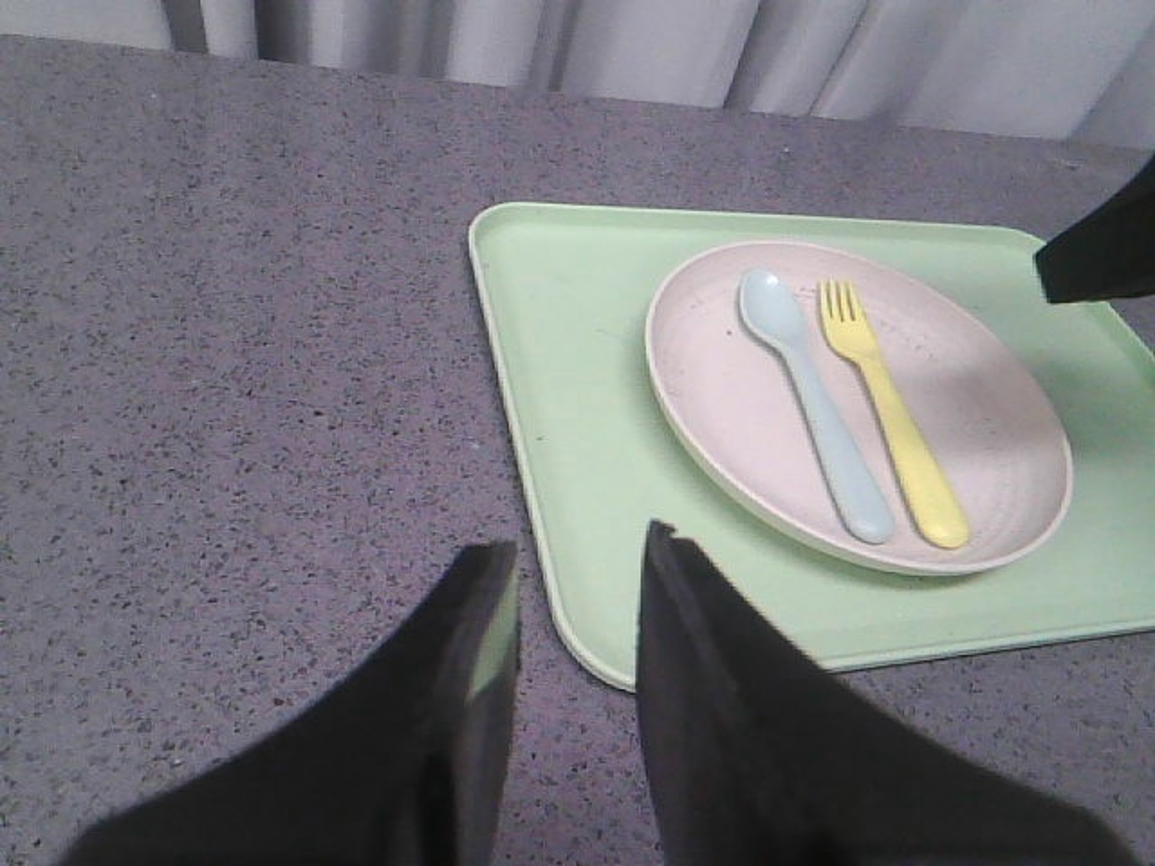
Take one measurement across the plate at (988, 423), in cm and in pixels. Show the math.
Physical size ≈ 19.6 cm
Edge pixels: (650, 306), (1063, 512)
Apparent size = √((1063 - 650)² + (512 - 306)²) = 462 px
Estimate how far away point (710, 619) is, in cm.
9.3
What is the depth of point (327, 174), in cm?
46.3
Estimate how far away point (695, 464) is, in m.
0.38
